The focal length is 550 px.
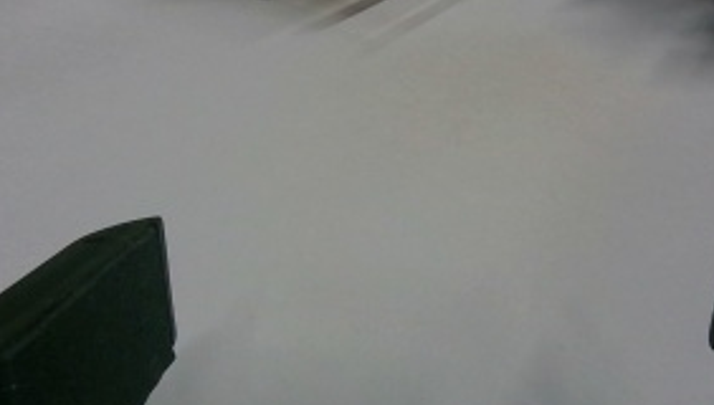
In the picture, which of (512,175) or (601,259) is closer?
(601,259)

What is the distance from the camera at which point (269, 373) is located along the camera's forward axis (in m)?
0.156

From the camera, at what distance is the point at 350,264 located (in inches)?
7.39

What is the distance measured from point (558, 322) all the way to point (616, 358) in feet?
0.065

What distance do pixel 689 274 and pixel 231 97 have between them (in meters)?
0.208

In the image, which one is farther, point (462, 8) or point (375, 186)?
point (462, 8)

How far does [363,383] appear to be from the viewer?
15.4 centimetres

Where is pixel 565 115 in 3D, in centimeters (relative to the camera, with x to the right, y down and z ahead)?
(10.2, -4.3, 26.4)

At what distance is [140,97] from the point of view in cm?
26.3

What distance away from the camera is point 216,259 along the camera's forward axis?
0.616 ft

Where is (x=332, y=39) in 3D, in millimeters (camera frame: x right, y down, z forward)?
(-13, -93, 318)

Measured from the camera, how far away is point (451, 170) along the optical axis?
228 millimetres

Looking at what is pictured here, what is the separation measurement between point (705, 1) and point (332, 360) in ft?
1.293

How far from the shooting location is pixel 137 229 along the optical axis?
8.5 centimetres

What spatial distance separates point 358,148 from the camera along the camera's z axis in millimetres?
238

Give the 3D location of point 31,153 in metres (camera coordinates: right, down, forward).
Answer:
(-0.131, -0.020, 0.230)

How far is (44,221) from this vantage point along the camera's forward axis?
0.200 metres

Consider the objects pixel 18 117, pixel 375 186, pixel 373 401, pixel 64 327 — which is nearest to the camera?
pixel 64 327

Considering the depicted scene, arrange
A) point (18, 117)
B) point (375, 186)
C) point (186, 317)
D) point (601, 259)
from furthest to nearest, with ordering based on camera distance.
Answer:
point (18, 117), point (375, 186), point (601, 259), point (186, 317)

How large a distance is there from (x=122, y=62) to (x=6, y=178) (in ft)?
0.315

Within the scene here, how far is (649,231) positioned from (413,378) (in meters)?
0.115

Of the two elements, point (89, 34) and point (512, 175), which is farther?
point (89, 34)

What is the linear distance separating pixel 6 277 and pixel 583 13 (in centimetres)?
35.1
